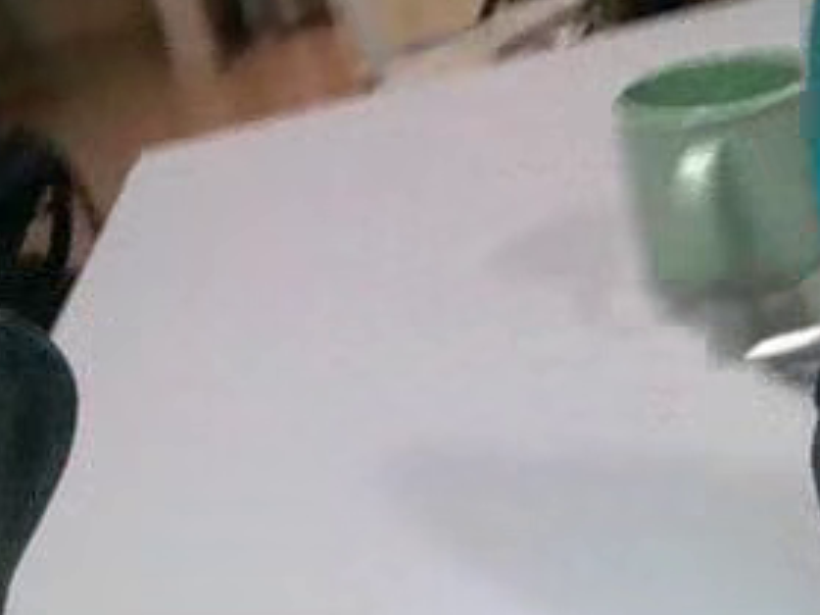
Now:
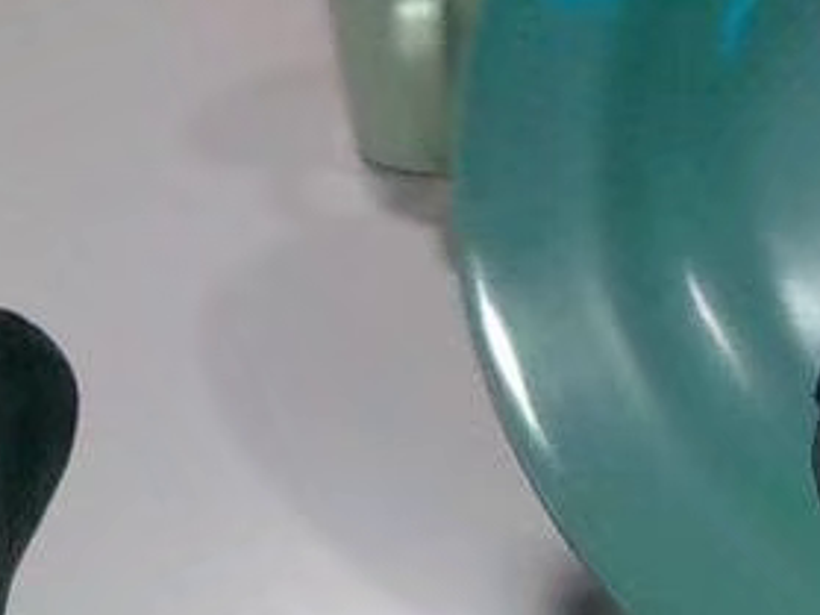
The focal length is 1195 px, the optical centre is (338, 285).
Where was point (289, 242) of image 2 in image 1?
[591, 355]
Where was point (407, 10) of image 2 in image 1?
[690, 169]
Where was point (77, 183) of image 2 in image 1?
[418, 304]
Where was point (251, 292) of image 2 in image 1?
[560, 392]
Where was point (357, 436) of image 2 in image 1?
[644, 499]
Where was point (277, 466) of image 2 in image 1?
[581, 517]
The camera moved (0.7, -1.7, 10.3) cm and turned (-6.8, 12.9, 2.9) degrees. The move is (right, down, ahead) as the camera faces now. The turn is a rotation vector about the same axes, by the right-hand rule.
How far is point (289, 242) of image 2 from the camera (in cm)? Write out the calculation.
Match in image 1: (591, 355)
Lens distortion: small
With the camera's turn undone = (591, 355) rotated by (6.8, -12.9, -2.9) degrees = (318, 207)
Shift in y = 207 - 242 = -35 px
Pixels from centre = 207 - 285 = -78 px
Depth = (focal length × move down - pixels from centre × move ahead) / shift = (1195 × (-1.7) - (-78) × 10.3) / (-35) = (-2031.5 - (-803.4)) / (-35) = -1228.1 / (-35) = 35.1 cm
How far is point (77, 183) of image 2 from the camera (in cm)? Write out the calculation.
Match in image 1: (418, 304)
Lens distortion: small
With the camera's turn undone = (418, 304) rotated by (6.8, -12.9, -2.9) degrees = (144, 163)
Shift in x = 144 - 77 = 67 px
Pixels from centre = 144 - 338 = -194 px
Depth = (focal length × move right - pixels from centre × move ahead) / shift = (1195 × 0.7 - (-194) × 10.3) / 67 = (836.5 - (-1998.2)) / 67 = 2834.7 / 67 = 42.3 cm
